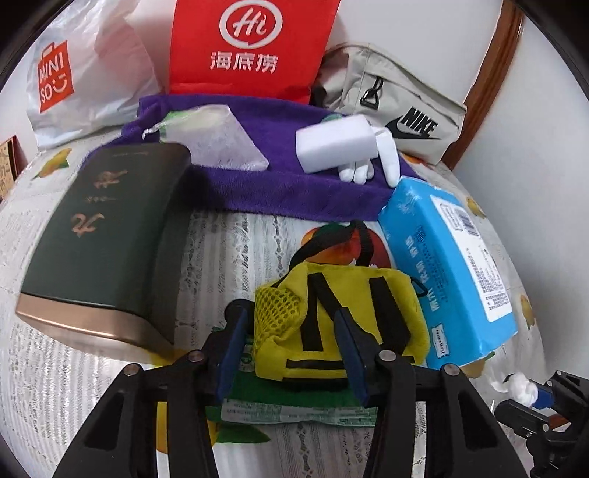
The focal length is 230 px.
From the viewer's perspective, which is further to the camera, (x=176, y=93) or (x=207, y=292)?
(x=176, y=93)

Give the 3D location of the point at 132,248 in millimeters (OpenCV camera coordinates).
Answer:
(-62, -3, 73)

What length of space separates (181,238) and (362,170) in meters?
0.188

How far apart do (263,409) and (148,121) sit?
299 millimetres

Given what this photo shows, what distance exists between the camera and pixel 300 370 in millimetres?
98

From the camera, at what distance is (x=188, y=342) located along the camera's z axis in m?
0.115

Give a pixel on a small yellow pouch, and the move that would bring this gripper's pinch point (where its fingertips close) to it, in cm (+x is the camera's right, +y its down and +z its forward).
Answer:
[328, 323], offset (2.1, 0.2, -1.2)

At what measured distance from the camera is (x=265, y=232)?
6.81 inches

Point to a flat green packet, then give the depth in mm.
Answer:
(287, 400), 104 mm

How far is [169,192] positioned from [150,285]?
0.050m

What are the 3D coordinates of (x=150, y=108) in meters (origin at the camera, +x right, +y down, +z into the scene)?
(-0.179, -0.188, 0.201)

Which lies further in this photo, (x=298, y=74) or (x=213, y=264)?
(x=298, y=74)

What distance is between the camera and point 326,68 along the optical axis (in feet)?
0.985

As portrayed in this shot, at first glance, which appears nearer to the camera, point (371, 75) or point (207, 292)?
point (207, 292)

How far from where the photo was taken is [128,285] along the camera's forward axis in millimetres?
65

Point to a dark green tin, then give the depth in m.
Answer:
(106,235), 0.071 m

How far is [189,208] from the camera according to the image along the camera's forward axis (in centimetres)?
14.9

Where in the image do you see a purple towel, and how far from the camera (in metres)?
(295, 191), 0.168 metres

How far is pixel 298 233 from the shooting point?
181mm

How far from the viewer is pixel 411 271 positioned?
16.7 cm

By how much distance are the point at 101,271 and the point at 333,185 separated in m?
0.164
